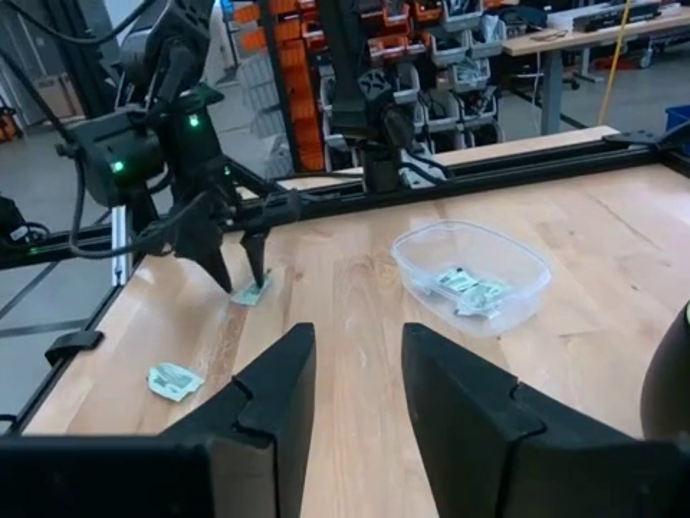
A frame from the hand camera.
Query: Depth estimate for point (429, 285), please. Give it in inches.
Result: approximately 18.6 inches
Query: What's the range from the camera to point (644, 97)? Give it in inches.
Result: approximately 129.4 inches
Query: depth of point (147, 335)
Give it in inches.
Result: approximately 19.0 inches
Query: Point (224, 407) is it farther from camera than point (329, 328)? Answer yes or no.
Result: no
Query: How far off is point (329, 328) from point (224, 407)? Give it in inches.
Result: approximately 15.3 inches
